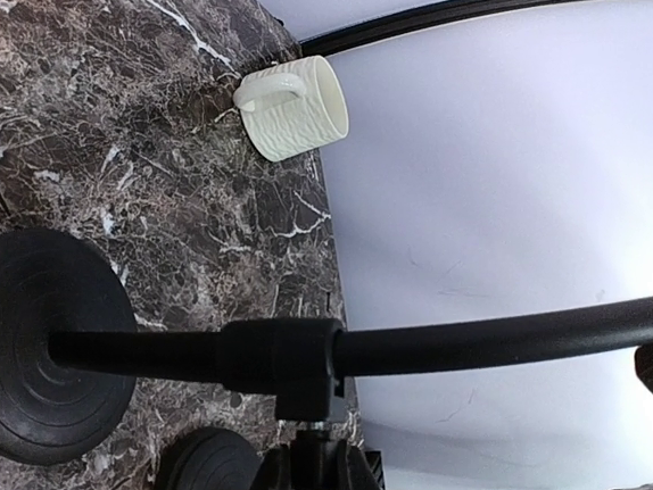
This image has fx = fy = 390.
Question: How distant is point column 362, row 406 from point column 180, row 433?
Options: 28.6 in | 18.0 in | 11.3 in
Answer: 18.0 in

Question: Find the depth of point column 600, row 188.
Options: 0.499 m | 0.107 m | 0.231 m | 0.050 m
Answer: 0.499 m

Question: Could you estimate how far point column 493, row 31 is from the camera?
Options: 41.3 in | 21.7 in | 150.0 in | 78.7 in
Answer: 21.7 in

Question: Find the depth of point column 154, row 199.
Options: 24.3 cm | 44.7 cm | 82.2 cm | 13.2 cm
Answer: 24.3 cm

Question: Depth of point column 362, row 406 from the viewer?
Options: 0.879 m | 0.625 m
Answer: 0.625 m

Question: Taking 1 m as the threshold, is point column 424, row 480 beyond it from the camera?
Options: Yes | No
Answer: No

